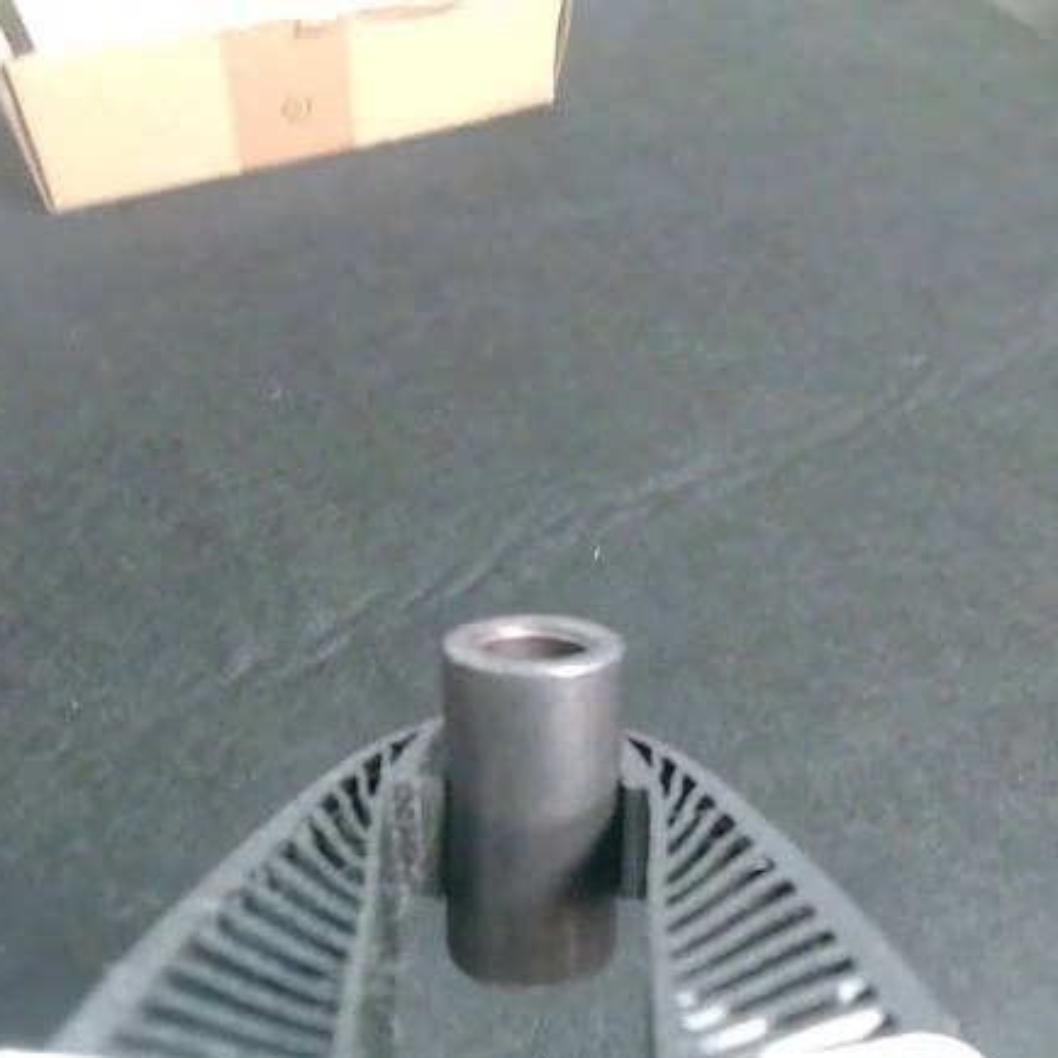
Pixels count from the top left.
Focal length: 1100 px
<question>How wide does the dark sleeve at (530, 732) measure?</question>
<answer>Roughly 1.9 centimeters</answer>
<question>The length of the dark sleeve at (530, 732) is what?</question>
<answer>Roughly 4.1 centimeters</answer>
